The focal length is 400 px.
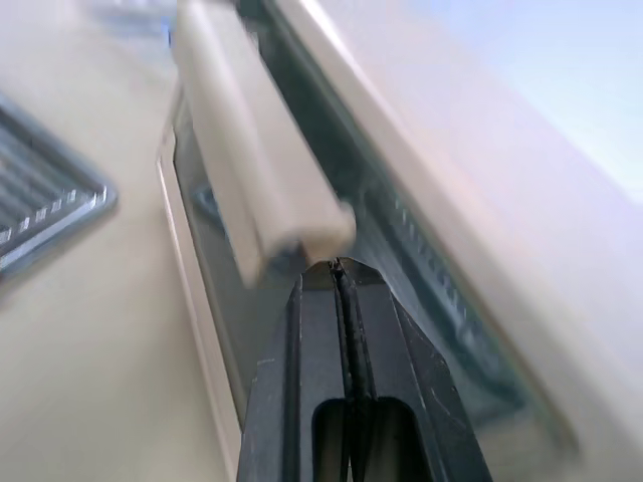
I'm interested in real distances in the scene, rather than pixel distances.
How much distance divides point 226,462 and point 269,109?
17.8cm

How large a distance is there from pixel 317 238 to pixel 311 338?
0.137ft

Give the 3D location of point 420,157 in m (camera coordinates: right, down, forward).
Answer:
(0.027, -0.022, 0.104)

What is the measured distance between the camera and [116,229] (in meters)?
0.27

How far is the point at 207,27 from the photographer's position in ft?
0.49

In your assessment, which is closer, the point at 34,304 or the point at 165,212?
the point at 34,304

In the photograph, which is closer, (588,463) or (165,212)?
(588,463)

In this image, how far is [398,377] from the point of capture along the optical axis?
2.38 inches

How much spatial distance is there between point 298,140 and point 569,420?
3.87 inches

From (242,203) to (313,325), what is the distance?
5.7cm

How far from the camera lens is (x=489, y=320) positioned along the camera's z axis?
0.286ft

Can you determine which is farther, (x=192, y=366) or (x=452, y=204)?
(x=192, y=366)

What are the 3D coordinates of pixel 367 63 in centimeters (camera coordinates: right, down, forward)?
(1.5, -5.3, 11.7)

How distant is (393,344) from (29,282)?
0.24 metres

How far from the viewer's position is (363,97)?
0.11m

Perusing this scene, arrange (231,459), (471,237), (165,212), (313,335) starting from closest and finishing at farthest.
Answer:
1. (313,335)
2. (471,237)
3. (231,459)
4. (165,212)

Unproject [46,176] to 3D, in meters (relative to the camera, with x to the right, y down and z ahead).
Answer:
(-0.191, -0.046, 0.278)

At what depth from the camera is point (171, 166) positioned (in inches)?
11.83

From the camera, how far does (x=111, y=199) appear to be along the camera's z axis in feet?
0.95

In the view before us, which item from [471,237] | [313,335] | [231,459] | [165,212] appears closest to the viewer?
[313,335]

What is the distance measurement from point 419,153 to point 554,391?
0.06 m

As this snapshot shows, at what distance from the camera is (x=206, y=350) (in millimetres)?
238

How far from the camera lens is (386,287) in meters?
0.08
